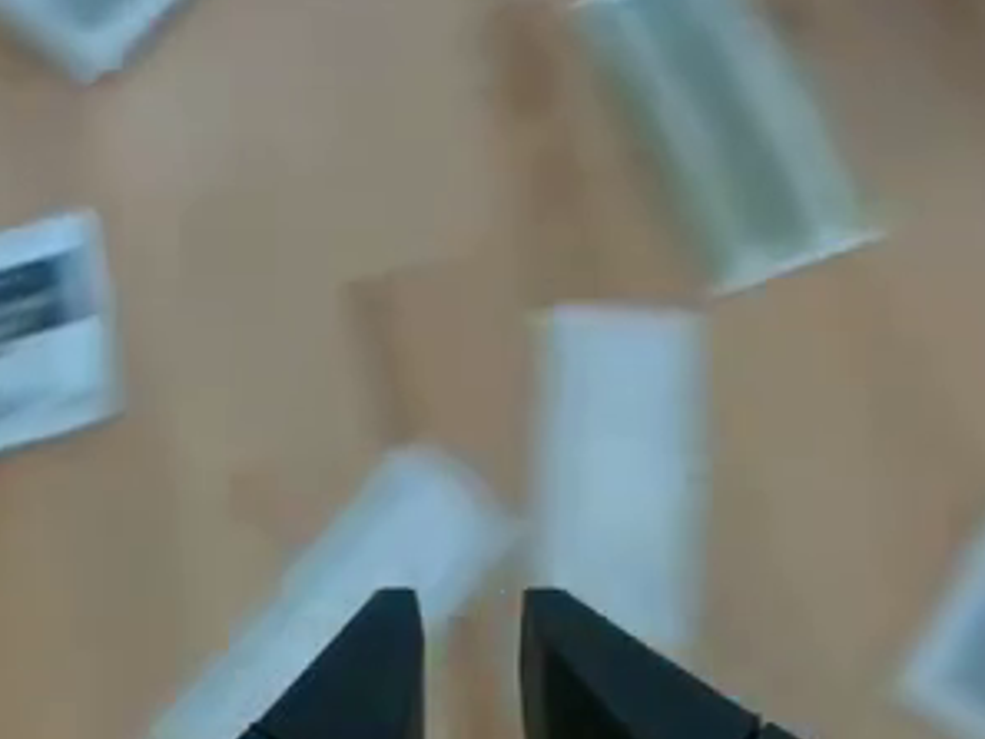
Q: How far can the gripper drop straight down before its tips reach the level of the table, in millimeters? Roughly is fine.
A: 129 millimeters
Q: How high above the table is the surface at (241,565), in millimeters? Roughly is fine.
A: 0 millimeters
